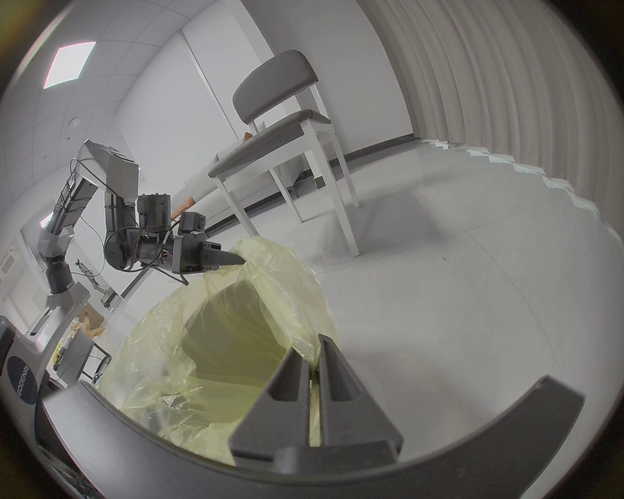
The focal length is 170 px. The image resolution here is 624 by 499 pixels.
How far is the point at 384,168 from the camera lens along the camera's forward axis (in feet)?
3.746

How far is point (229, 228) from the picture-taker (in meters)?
1.670

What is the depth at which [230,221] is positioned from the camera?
70.65 inches

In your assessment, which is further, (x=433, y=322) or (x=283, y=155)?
(x=283, y=155)

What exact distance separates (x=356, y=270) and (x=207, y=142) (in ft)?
8.231

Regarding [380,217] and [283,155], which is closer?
[283,155]

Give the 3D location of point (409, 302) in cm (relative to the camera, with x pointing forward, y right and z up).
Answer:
(34.3, 22.6, -11.9)

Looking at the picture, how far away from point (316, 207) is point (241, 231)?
2.284 ft

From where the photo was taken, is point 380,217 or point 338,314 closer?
point 338,314

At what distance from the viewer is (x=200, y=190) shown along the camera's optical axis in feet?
6.117

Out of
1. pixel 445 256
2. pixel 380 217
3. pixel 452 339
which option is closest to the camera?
pixel 452 339

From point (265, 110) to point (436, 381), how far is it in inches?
40.51

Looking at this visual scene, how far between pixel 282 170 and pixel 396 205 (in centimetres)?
94.0

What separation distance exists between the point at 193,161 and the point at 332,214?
7.743ft

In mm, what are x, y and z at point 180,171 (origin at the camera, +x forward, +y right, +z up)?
(2006, -2000, 1209)

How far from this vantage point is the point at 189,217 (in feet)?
0.732

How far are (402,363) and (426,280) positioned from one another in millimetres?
210

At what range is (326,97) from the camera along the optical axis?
1.449 metres

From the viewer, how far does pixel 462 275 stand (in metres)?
0.318

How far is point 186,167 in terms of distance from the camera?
197.4 cm

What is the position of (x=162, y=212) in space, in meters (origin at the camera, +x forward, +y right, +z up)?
(0.210, -0.238, 0.060)

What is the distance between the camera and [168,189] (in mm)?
2170

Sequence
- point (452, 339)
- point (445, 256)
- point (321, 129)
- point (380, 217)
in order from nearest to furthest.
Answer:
point (452, 339) < point (445, 256) < point (321, 129) < point (380, 217)
